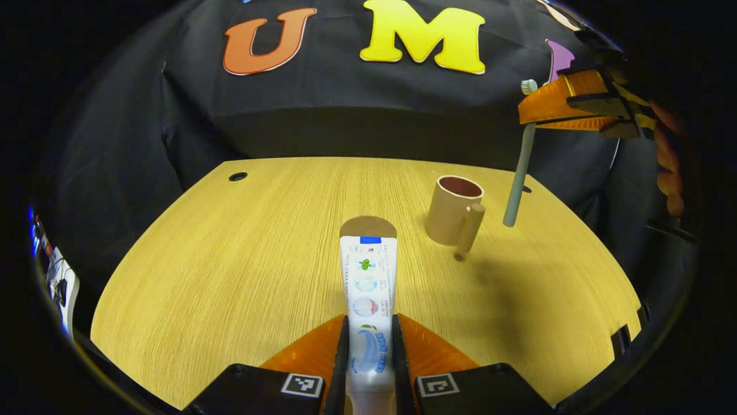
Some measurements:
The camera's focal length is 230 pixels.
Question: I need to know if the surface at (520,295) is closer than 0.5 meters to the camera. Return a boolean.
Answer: True

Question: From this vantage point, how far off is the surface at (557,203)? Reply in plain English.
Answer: Somewhere near 0.496 meters.

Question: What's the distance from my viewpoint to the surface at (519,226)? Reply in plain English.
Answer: 0.381 meters from the camera.

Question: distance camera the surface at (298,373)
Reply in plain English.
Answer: The surface at (298,373) sits about 0.066 meters away.

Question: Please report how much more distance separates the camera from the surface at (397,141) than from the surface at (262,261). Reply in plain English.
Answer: Approximately 0.321 meters.

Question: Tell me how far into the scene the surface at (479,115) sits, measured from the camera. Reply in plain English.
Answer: It's 0.550 meters away.

